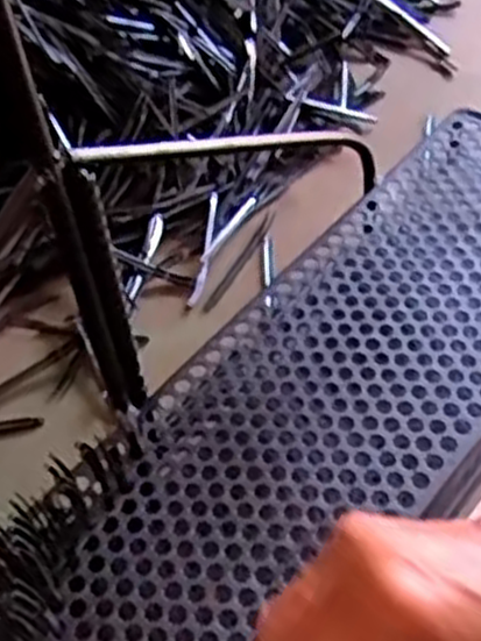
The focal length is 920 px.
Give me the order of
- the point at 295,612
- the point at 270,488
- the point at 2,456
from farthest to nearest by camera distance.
1. the point at 2,456
2. the point at 270,488
3. the point at 295,612

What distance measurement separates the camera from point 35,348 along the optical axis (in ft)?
1.961

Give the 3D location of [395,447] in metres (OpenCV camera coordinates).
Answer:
(0.071, 0.058, 0.430)

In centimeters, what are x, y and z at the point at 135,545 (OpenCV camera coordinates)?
(-4.6, 9.9, 41.4)

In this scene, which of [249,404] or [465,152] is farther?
[465,152]

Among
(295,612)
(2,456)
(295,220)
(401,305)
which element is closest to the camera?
(295,612)

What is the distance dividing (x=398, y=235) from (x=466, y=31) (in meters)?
0.329

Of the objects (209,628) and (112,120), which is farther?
(112,120)

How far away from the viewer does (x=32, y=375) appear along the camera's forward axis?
0.583 m

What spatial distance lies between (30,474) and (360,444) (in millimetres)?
211

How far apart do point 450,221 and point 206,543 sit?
23.2cm

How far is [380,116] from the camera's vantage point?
2.316ft

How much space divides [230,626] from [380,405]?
126mm

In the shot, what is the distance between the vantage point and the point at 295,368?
465 mm

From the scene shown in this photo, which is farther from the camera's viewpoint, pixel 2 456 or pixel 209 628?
pixel 2 456

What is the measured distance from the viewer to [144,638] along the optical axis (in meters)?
0.386

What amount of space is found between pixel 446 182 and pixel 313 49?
254 millimetres

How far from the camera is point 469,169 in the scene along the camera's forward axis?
55.0 cm

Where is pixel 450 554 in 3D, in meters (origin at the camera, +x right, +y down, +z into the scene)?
(0.065, 0.072, 0.292)

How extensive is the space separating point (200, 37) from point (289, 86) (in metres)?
0.082

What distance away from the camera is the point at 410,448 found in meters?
0.429

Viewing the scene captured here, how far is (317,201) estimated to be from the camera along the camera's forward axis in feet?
2.182

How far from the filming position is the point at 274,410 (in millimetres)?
453
